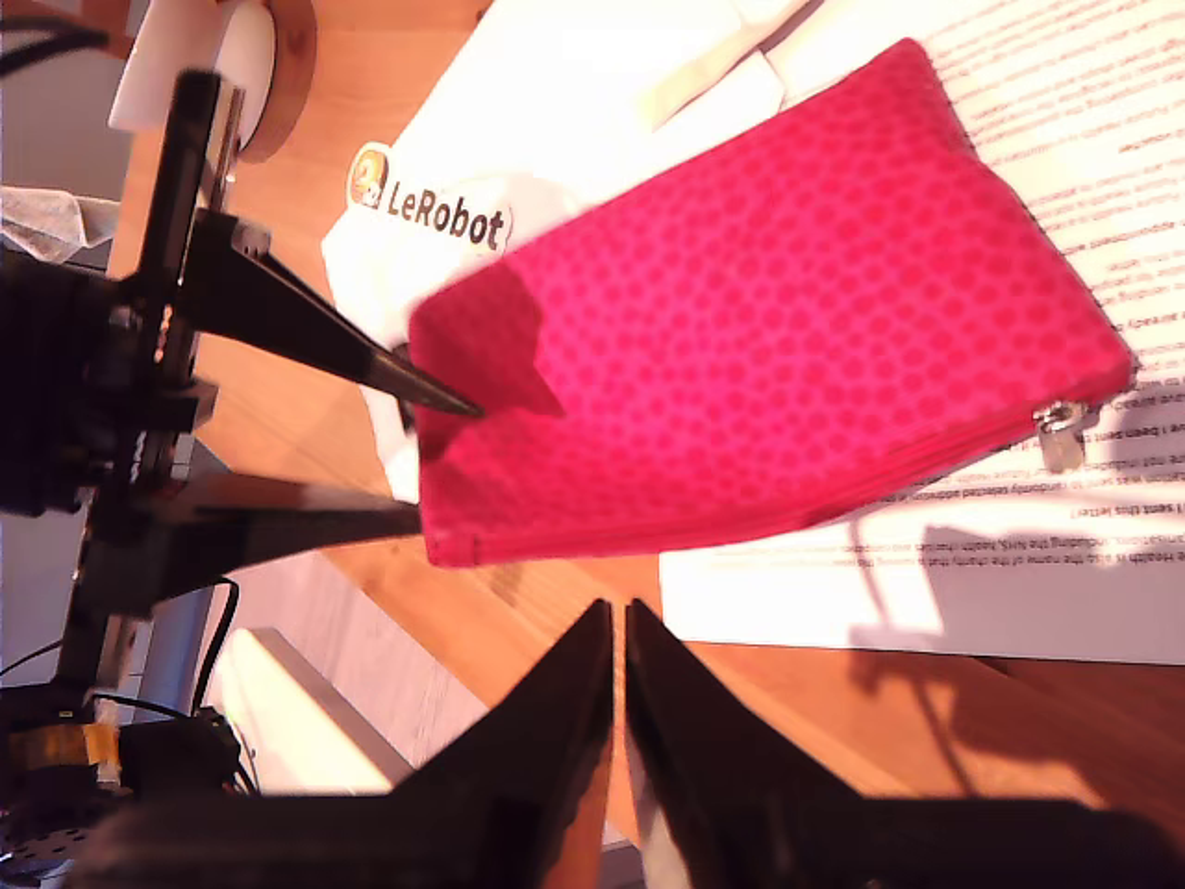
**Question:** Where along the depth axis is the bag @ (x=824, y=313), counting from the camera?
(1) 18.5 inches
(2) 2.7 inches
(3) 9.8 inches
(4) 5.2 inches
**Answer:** 3

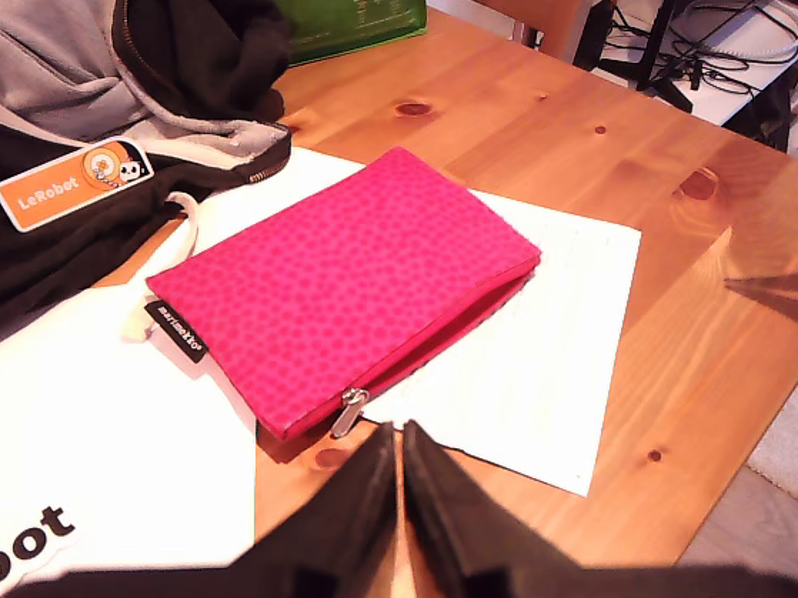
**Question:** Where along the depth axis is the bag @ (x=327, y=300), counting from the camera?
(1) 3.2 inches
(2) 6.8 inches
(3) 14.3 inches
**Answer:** 3

